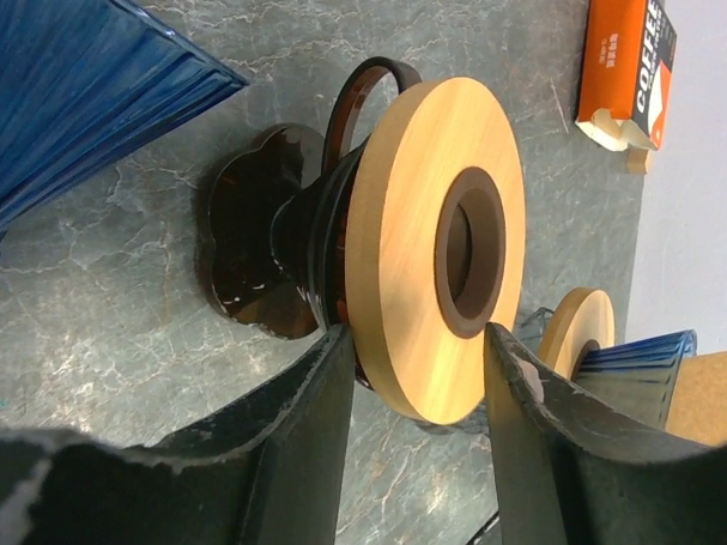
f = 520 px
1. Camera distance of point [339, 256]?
Looks like 16.1 centimeters.
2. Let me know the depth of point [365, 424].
The depth is 31.7 centimeters.
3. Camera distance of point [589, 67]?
I'd say 47.8 centimeters.
